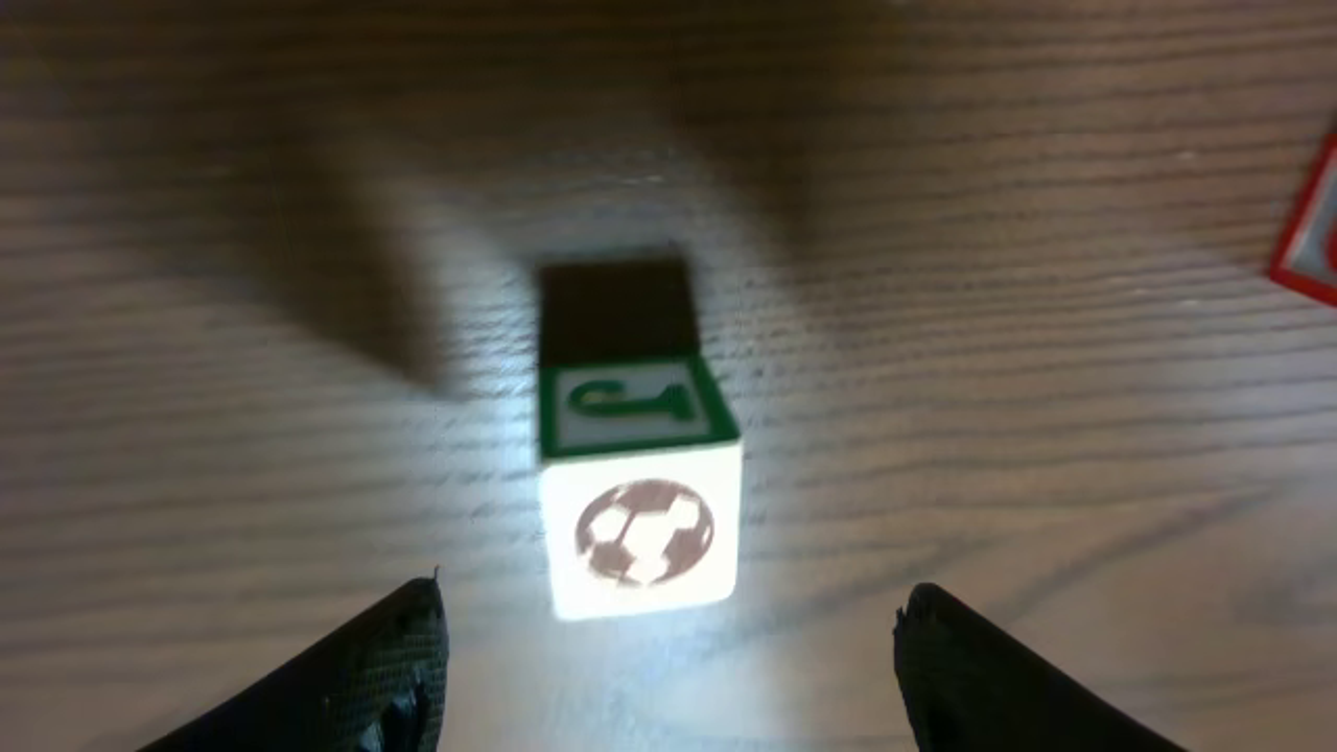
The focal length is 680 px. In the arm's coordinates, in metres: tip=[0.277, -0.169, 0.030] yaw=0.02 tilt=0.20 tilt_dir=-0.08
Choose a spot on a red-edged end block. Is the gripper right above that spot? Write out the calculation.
Red-edged end block: pixel (1306, 251)
Spot straight below the gripper: (654, 564)
Offset right in the picture: about 0.139 m
Offset up in the picture: about 0.035 m
Picture right, in the arm's axes = (cos(yaw), sin(yaw)) = (cos(0.02), sin(0.02)) = (1.000, 0.020)
Picture up, in the arm's axes = (-sin(yaw), cos(yaw)) = (-0.020, 1.000)
Move = offset right * picture right + offset up * picture up = 0.139 * (1.000, 0.020) + 0.035 * (-0.020, 1.000) = (0.138, 0.038) m
New position = tip + move = (0.277, -0.169) + (0.138, 0.038) = (0.415, -0.131) m
Length of the move = sqrt(0.138^2 + 0.038^2) = 0.143 m
Lined up (within 0.02 m)? 0.143 >= 0.02, so no
